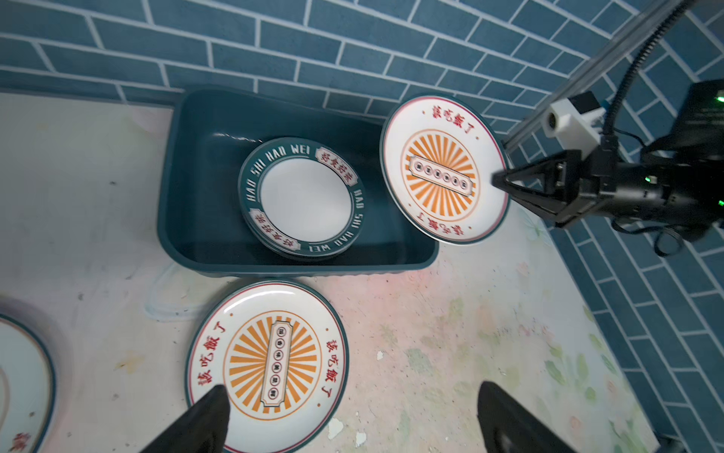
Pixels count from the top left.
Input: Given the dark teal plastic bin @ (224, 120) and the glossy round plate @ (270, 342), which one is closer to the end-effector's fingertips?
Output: the glossy round plate
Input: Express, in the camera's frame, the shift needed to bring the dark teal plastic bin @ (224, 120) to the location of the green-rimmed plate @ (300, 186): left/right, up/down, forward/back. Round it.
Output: right 0.11 meters, down 0.09 meters, back 0.01 meters
